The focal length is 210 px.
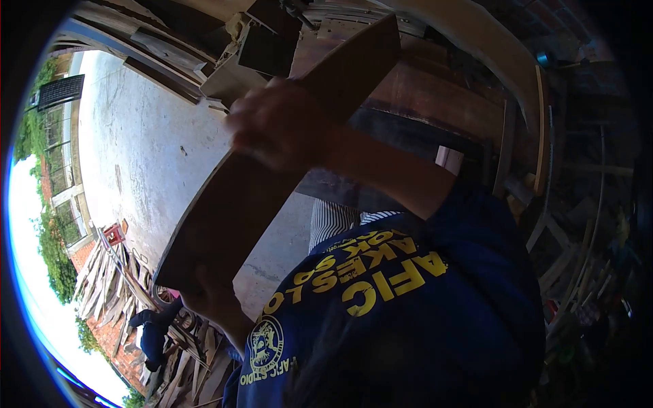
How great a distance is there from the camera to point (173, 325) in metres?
1.657

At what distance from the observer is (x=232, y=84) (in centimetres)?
68.1

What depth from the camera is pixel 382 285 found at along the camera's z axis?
20.9cm

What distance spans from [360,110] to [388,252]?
14.69 inches

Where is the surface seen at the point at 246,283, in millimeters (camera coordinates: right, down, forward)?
(-869, 831, 1981)

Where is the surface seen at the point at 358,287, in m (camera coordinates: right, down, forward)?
(0.034, 0.093, 0.222)

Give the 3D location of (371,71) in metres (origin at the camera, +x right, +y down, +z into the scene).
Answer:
(0.078, -0.242, 0.319)

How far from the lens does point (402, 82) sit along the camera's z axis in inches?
16.28

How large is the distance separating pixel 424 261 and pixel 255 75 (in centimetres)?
84.9

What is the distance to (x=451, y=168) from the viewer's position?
436 mm

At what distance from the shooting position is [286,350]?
0.189m

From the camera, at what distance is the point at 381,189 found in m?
0.271

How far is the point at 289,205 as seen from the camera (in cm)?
150.7

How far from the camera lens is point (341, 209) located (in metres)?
0.697

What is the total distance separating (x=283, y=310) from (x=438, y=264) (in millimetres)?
194

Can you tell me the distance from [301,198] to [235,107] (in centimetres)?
129.0

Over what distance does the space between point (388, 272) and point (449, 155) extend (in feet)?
1.187
